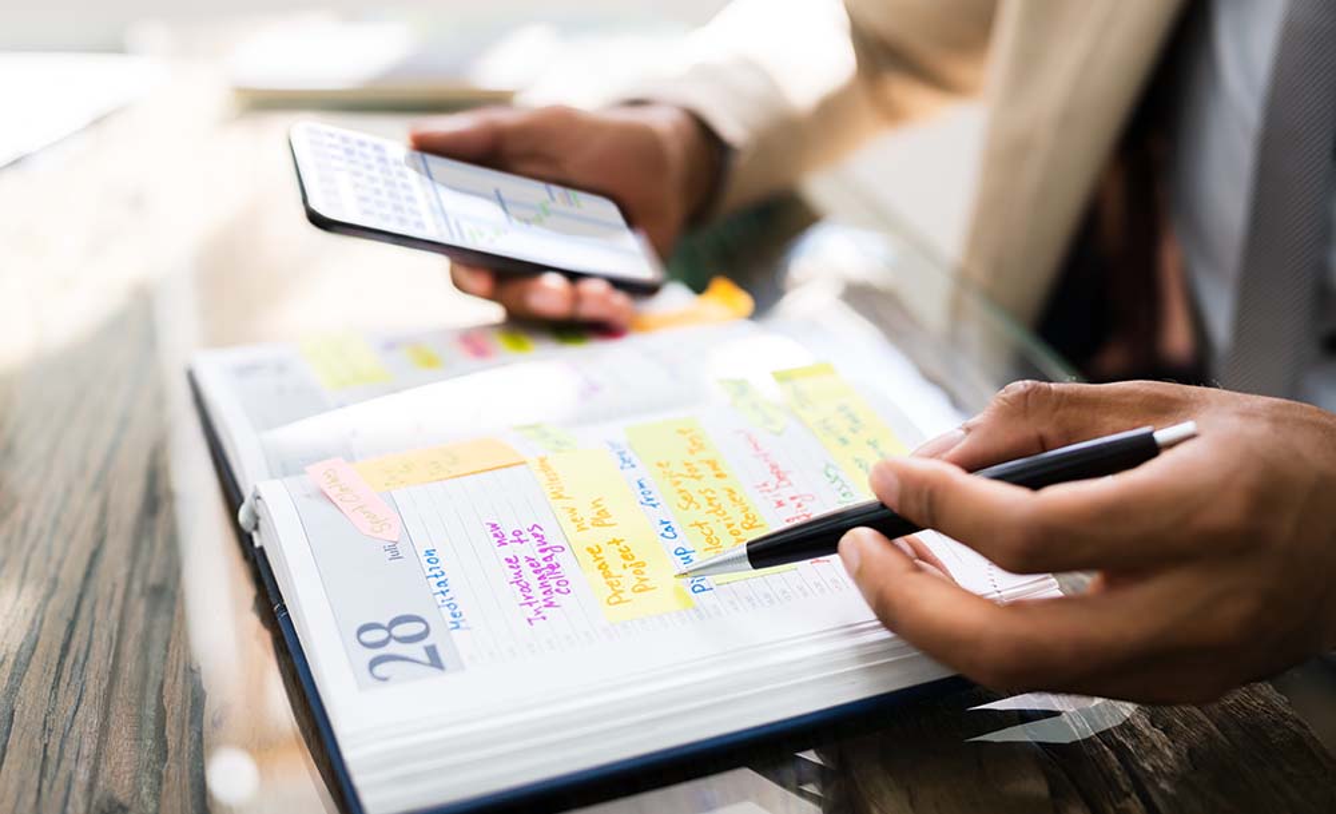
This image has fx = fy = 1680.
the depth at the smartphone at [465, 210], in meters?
Somewhere near 0.594m.

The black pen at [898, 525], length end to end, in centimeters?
It's about 14.0cm long.

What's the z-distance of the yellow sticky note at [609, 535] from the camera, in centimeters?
Maybe 47.0cm.

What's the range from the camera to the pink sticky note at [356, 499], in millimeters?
I'd estimate 471mm.

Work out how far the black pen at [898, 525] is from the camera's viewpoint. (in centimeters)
That's 44.8cm.

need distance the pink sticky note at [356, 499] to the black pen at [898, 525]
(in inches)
They're about 5.9in apart.

